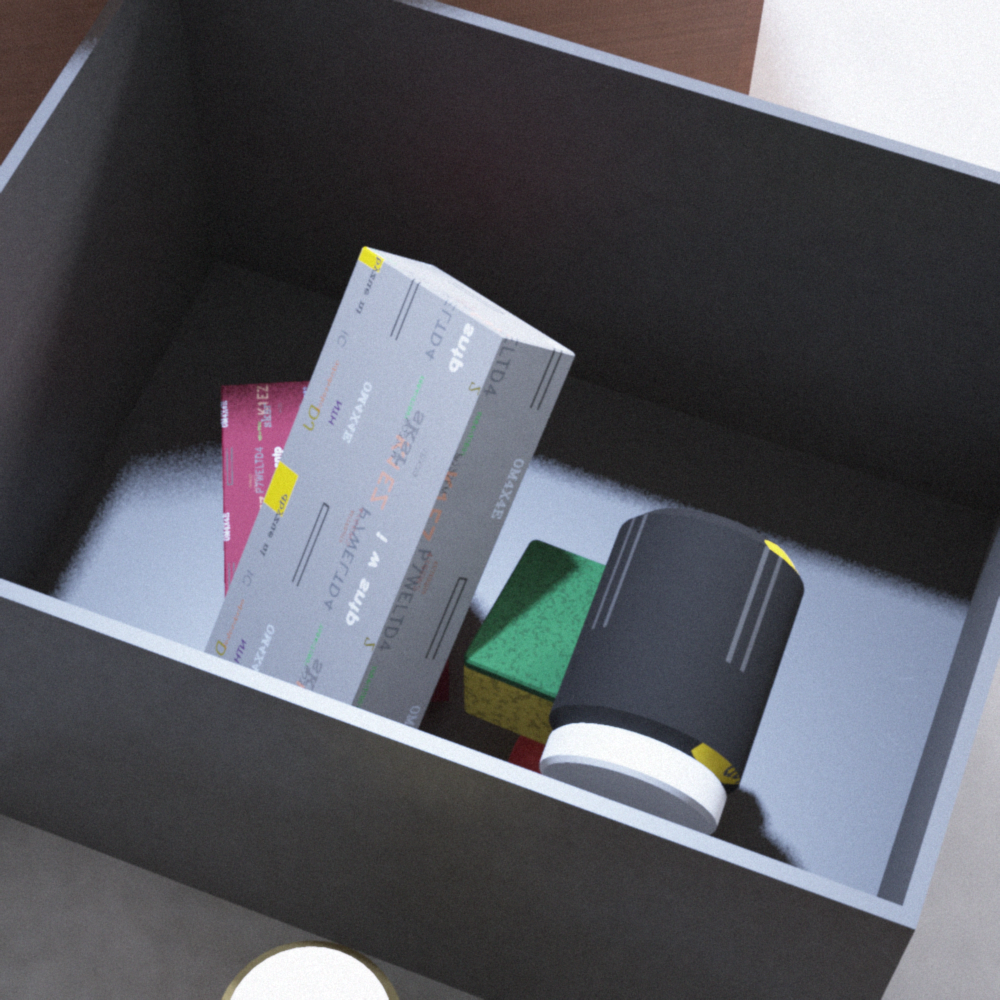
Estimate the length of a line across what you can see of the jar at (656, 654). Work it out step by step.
True size ≈ 7.1 cm
Edges: (582, 628), (768, 695)
Apparent size = sqrt((768 - 582)^2 + (695 - 628)^2) = 198 px
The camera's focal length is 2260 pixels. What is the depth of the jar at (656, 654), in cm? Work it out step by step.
Depth = focal length * true size / apparent size = 2260 * 7.1 / 198 = 81.0 cm
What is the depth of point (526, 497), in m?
1.024
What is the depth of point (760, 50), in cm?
116.9
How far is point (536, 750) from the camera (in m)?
0.898
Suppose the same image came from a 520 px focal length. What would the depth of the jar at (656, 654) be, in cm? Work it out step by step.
Depth = focal length * true size / apparent size = 520 * 7.1 / 198 = 18.6 cm
